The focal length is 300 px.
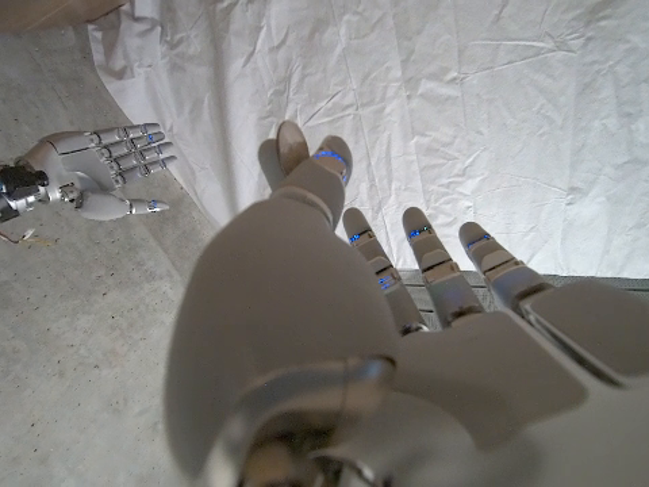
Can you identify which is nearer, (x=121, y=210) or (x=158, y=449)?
(x=121, y=210)

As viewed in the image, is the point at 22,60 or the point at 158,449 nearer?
the point at 22,60

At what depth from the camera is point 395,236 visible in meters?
0.918

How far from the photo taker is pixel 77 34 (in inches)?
35.14

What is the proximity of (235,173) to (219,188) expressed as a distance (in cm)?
11.6

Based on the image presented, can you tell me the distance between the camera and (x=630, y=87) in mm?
545

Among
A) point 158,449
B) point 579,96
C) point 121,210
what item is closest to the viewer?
point 121,210

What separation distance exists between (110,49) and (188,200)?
1.554 feet

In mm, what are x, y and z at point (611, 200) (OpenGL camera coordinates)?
(641, 87, -651)

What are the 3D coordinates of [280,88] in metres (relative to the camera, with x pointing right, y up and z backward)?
(-0.112, 0.369, -0.801)

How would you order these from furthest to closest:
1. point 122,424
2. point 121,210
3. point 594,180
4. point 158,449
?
point 158,449
point 122,424
point 594,180
point 121,210

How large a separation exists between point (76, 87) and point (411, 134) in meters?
0.935

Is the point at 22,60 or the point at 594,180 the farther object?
the point at 22,60

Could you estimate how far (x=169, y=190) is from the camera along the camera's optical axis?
1.131m

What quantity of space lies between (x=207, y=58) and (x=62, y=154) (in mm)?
536

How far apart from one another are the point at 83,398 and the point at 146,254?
421 mm

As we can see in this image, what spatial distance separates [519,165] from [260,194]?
75.6 centimetres

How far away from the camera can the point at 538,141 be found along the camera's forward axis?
64.7 cm

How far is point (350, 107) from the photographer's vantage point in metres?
0.763

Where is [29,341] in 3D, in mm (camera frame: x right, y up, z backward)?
(-732, -225, -759)

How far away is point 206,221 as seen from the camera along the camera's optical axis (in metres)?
1.268

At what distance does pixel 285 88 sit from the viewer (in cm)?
79.7

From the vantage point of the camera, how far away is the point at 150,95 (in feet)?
3.097
